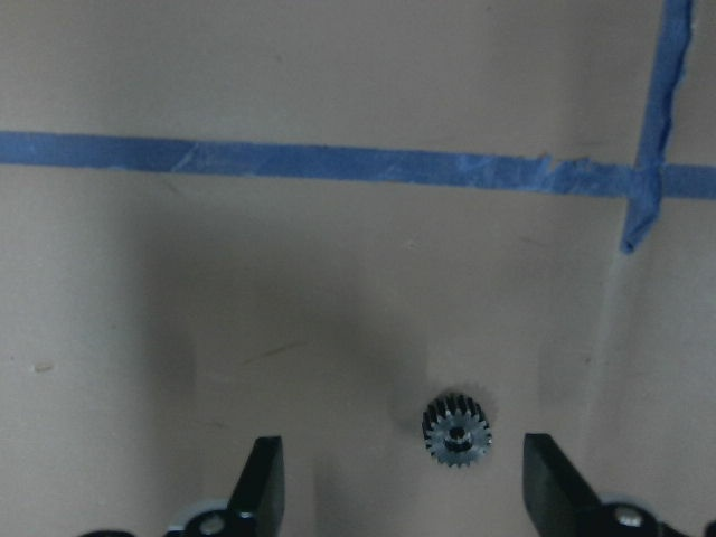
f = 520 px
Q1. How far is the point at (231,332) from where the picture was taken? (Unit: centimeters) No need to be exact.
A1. 17 centimeters

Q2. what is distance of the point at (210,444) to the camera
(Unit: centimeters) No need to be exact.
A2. 18 centimeters

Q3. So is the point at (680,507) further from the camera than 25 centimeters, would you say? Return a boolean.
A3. false

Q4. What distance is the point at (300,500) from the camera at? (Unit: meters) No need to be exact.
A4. 0.19 meters

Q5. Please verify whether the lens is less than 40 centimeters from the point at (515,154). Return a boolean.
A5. true

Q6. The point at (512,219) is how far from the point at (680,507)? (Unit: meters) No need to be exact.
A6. 0.12 meters

